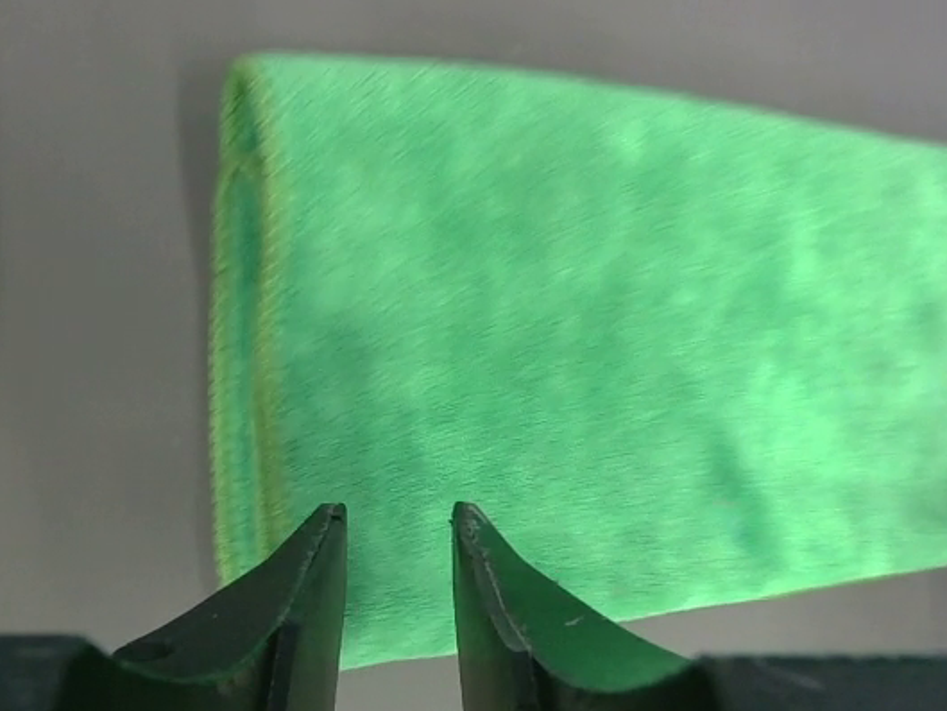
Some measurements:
Robot self-check: advance 4 inches in gripper direction; still short of the green towel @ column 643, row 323? Reply YES or NO. NO.
What left-right shift would put the TCP in line with the green towel in inches? Round it. Digits only. Use signs: + is left. -3
